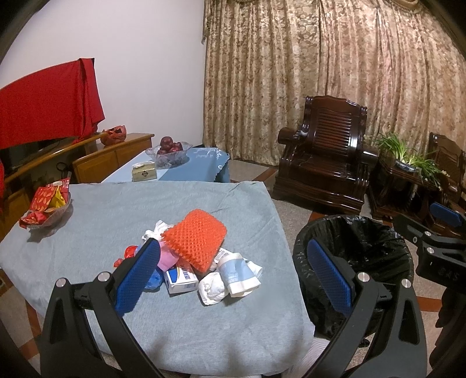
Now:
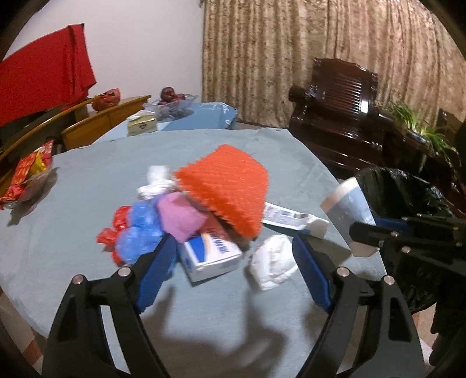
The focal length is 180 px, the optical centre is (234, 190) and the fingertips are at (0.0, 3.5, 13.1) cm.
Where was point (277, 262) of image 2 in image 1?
[209, 289]
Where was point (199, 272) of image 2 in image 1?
[172, 288]
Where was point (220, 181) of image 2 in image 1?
[186, 240]
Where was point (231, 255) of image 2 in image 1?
[190, 281]
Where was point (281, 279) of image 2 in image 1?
[217, 299]
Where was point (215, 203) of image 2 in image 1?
[182, 252]
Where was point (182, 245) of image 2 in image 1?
[165, 273]
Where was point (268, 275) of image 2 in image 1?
[207, 296]
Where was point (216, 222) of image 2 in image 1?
[185, 261]
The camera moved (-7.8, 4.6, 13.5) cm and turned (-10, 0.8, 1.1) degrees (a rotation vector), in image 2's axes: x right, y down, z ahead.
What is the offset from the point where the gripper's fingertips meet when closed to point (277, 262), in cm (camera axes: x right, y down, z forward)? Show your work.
Same point in image 1: (209, 289)
Lens distortion: too large to triangulate
Depth by eye ~ 16.6 cm
Right of the camera ~ 4.3 cm
Down from the camera ~ 7.2 cm
Offset = (right, down, depth) - fingertips = (4.3, 7.2, 16.6) - (0.0, 3.5, 13.1) = (4.3, 3.7, 3.5) cm
Would the fingertips close on that exact spot? no
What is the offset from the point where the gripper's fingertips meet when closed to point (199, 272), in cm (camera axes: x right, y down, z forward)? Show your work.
Same point in image 1: (172, 288)
Lens distortion: too large to triangulate
Depth by eye ~ 16.0 cm
Right of the camera ~ -3.5 cm
Down from the camera ~ 8.0 cm
Offset = (right, down, depth) - fingertips = (-3.5, 8.0, 16.0) - (0.0, 3.5, 13.1) = (-3.5, 4.5, 2.9) cm
Would the fingertips close on that exact spot? no
